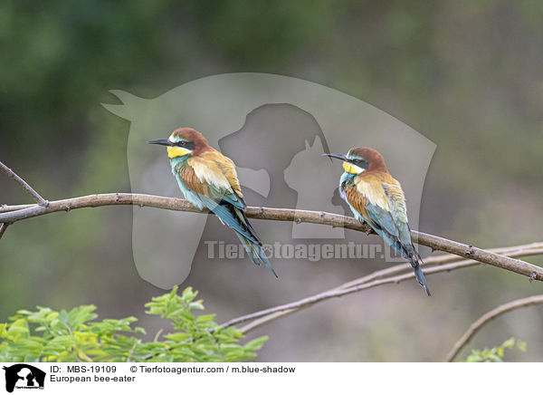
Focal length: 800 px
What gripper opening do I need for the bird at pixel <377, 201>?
My estimate is 7.3 centimetres.

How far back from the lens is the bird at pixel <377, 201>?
Roughly 111.1 centimetres from the viewpoint.

